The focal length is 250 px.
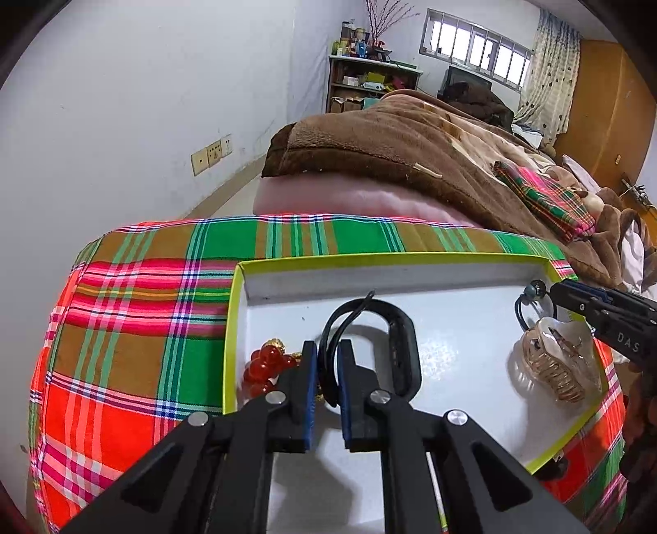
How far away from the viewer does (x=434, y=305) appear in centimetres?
16.9

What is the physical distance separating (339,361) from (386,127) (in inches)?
14.64

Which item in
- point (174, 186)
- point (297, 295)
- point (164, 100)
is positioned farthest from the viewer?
point (174, 186)

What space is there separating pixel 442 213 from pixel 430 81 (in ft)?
7.41

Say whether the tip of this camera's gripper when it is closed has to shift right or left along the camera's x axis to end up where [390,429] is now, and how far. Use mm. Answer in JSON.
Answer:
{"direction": "right", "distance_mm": 19}

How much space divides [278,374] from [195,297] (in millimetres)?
94

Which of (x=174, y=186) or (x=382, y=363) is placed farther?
(x=174, y=186)

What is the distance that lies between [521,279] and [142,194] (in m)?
0.92

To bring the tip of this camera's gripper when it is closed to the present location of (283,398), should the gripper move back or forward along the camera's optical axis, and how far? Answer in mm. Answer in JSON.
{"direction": "back", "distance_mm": 53}

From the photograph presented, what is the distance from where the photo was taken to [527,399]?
121 millimetres

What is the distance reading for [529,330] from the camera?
0.459 ft

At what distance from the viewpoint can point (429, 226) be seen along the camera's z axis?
0.23 m

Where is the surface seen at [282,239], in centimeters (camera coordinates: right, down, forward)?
(-3.4, -3.4, 19.9)

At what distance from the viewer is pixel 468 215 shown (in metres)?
0.29

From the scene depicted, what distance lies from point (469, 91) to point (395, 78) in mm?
606

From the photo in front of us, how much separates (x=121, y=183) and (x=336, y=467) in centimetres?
82.1

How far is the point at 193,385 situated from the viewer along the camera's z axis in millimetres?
121

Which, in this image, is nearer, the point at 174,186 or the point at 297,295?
the point at 297,295

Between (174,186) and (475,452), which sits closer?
(475,452)

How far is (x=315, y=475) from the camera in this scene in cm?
9.7

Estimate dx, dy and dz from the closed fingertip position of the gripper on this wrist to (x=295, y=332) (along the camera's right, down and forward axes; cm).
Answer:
(-1.7, -0.4, 1.8)

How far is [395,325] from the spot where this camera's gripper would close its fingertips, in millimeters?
42

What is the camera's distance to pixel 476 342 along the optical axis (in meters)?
0.15

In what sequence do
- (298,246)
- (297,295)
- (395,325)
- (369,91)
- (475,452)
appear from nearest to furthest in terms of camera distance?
1. (475,452)
2. (395,325)
3. (297,295)
4. (298,246)
5. (369,91)

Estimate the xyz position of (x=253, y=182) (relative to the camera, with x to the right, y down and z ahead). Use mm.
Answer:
(-365, -514, 1195)

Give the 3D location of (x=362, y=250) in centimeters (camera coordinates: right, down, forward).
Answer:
(3.0, -2.5, 19.9)

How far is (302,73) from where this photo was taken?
3.936ft
